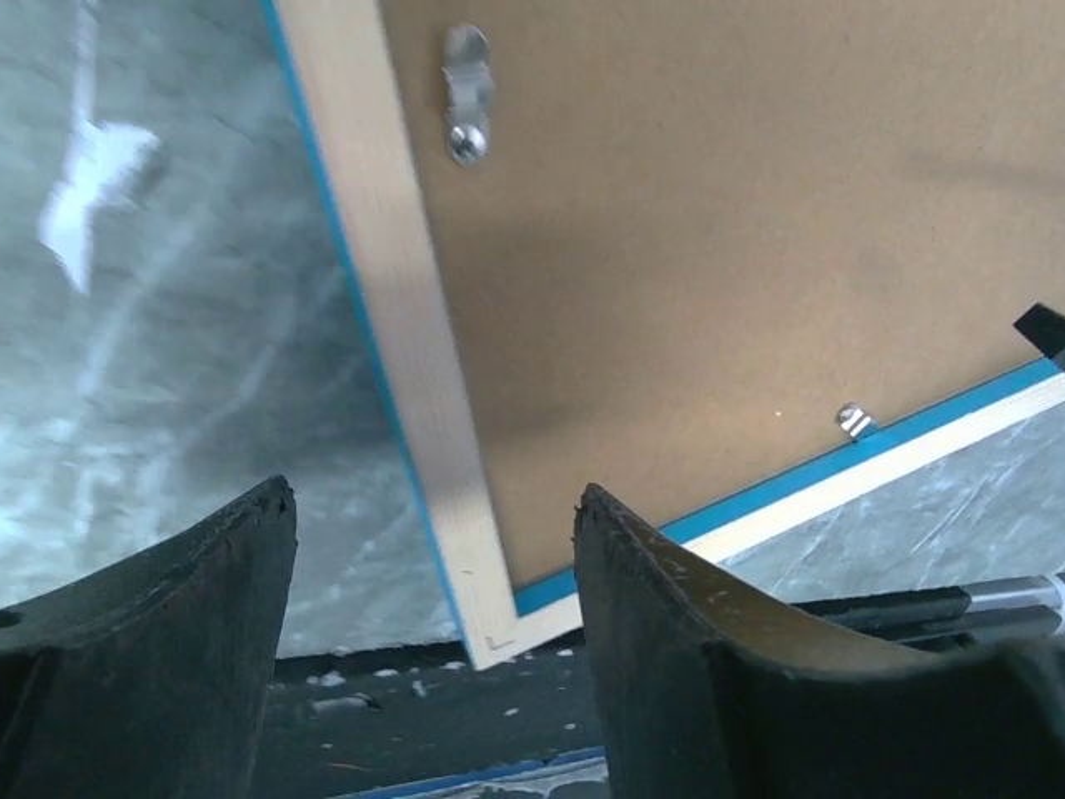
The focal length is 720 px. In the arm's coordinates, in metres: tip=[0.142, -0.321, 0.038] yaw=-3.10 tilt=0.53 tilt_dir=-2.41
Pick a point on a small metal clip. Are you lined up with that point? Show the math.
Small metal clip: at (468, 49)
Where the gripper would land: (392, 421)
Error right in the picture ≈ 0.018 m
Error up in the picture ≈ 0.079 m
Picture right, in the arm's axes = (cos(yaw), sin(yaw)) = (cos(-3.10), sin(-3.10)) = (-0.999, -0.042)
Picture up, in the arm's axes = (-sin(yaw), cos(yaw)) = (0.042, -0.999)
Move = error right × picture right + error up × picture up = 0.018 × (-0.999, -0.042) + 0.079 × (0.042, -0.999) = (-0.015, -0.080) m
Goal = tip + move = (0.142, -0.321) + (-0.015, -0.080) = (0.127, -0.401) m
Distance to move = √((-0.015)² + (-0.080)²) = 0.081 m
Lined up (within 0.02 m)? 0.081 ≥ 0.02, so no
